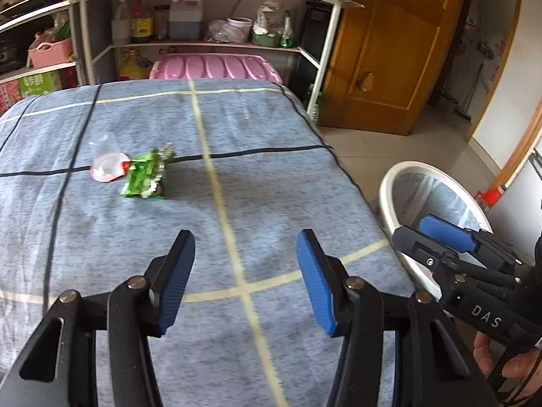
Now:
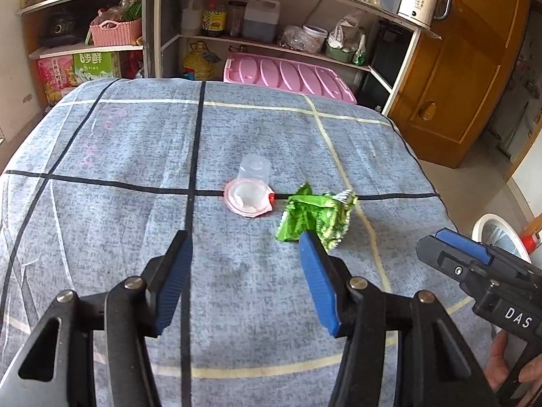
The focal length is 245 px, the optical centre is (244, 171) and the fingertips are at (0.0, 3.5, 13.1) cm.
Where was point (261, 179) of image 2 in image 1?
[122, 153]
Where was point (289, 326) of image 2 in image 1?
[119, 265]
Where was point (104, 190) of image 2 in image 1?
[15, 178]
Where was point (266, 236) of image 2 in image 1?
[114, 195]
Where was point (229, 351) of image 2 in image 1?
[73, 283]
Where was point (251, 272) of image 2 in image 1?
[97, 222]
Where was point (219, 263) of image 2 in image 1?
[76, 217]
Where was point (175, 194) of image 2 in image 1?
[59, 173]
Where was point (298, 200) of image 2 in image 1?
[134, 161]
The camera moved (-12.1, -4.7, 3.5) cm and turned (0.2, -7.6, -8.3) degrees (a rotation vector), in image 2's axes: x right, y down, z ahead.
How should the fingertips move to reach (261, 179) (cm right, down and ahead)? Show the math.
Match in image 1: (122, 153)
Lens distortion: too large to triangulate
Depth ≈ 24.7 cm
Right of the camera = (x - centre x) · depth / focal length = (261 - 244) · 24.7 / 245 = 1.7 cm
Down from the camera = (y - centre y) · depth / focal length = (179 - 171) · 24.7 / 245 = 0.8 cm
From the fingertips = (right, down, depth) - fingertips = (1.7, 0.8, 24.7) - (0.0, 3.5, 13.1) = (1.7, -2.7, 11.6) cm
Between the fingers? no
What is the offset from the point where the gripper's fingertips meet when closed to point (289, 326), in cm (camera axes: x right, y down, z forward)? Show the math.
Match in image 1: (119, 265)
Lens distortion: too large to triangulate
Depth ≈ 14.9 cm
Right of the camera ≈ 3.2 cm
Down from the camera ≈ 11.1 cm
From the fingertips = (right, down, depth) - fingertips = (3.2, 11.1, 14.9) - (0.0, 3.5, 13.1) = (3.2, 7.6, 1.8) cm
Between the fingers? no
